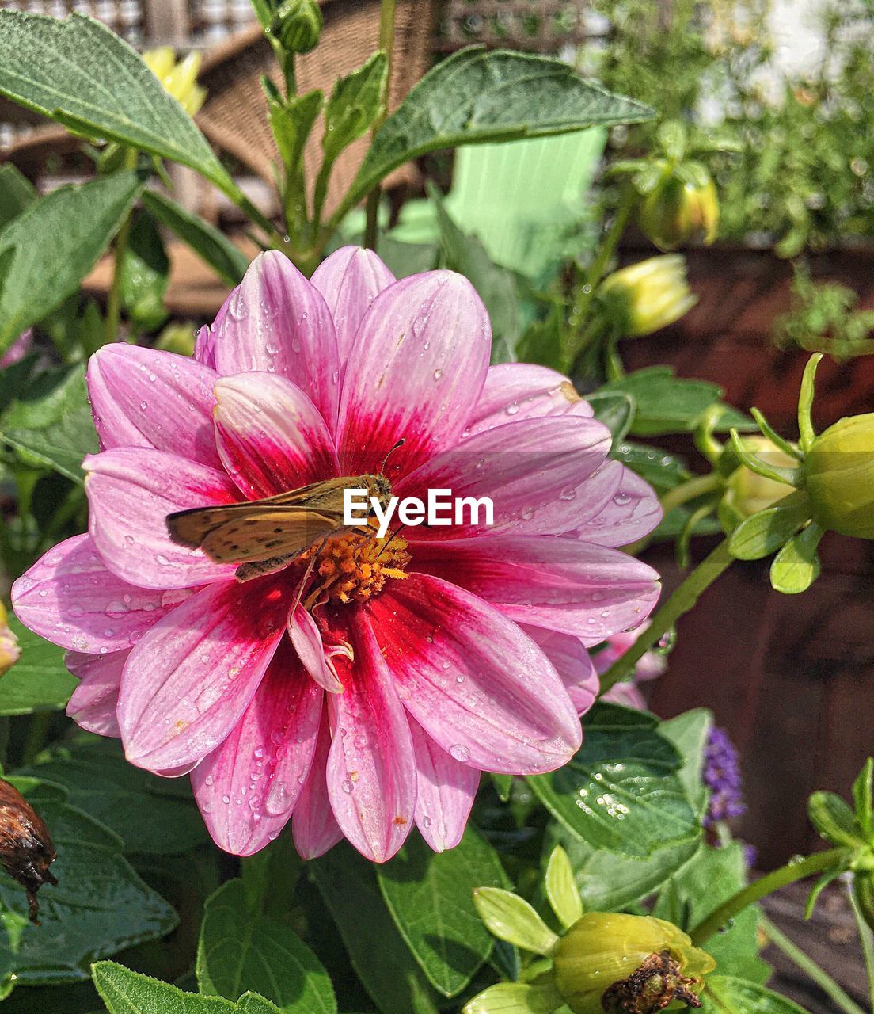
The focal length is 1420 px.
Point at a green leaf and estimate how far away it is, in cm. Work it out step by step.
Location: (488, 108)
Endpoints: (373, 139), (650, 108)
Size in the image = sqrt((650 - 373)**2 + (139 - 108)**2) = 279 px
True size ~ 3.7 cm
Depth = focal length * true size / size in the image = 1420 * 3.7 / 279 = 18.8 cm
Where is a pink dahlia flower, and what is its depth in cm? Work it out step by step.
Location: (363, 608)
Endpoints: (104, 734), (571, 390)
Size in the image = sqrt((571 - 104)**2 + (734 - 390)**2) = 580 px
True size ~ 6.4 cm
Depth = focal length * true size / size in the image = 1420 * 6.4 / 580 = 15.7 cm
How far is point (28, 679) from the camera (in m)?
0.188
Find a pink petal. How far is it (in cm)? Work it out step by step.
Location: (369, 750)
Endpoints: (357, 608), (379, 862)
Size in the image = sqrt((379 - 357)**2 + (862 - 608)**2) = 255 px
True size ~ 2.7 cm
Depth = focal length * true size / size in the image = 1420 * 2.7 / 255 = 15.0 cm
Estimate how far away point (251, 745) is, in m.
0.154
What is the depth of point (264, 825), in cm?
15.3
